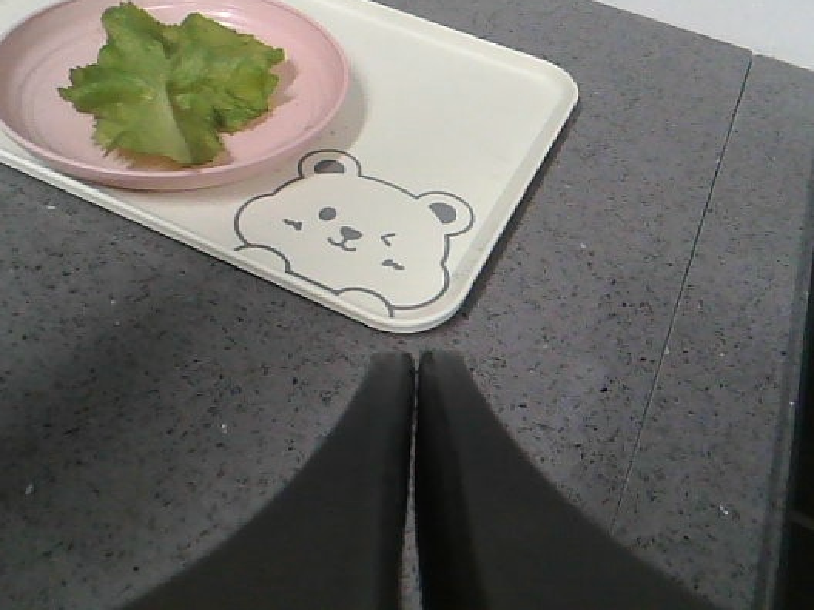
The bear drawing at pixel (343, 230) is roughly 106 mm across.
Between the plate at pixel (60, 37) and the bear drawing at pixel (343, 230), the one closer to the camera is the bear drawing.
The camera depth at the tray at pixel (380, 219) is 411 mm.
